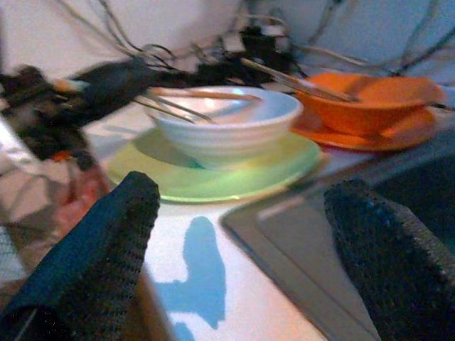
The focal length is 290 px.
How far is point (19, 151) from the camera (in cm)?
19.7
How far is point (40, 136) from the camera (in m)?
0.202
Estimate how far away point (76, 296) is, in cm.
5.5
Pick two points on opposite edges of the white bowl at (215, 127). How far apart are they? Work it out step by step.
Actual size ≈ 12.5 cm
Opposite edges: (158, 127), (289, 127)
Size in the image = 289 − 158 = 131 px
